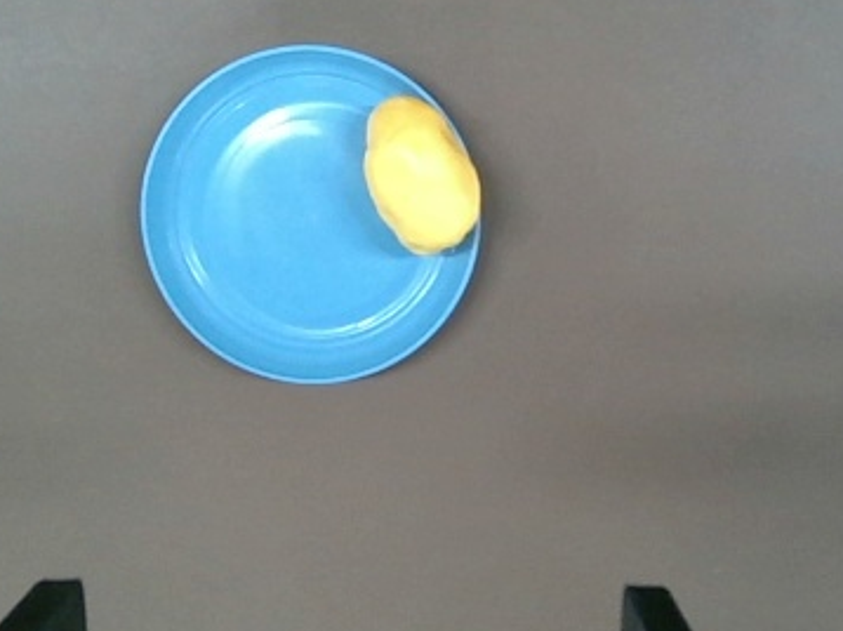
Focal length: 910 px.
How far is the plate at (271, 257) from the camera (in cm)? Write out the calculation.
Real span ≈ 20.1 cm
Edges: (247, 56), (359, 376)
Span in the image = sqrt((359 - 247)^2 + (376 - 56)^2) = 339 px
Distance = focal length * real span / span in the image = 910 * 20.1 / 339 = 54.0 cm
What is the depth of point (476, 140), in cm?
54.9
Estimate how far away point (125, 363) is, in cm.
57.2
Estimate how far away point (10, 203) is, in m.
0.558
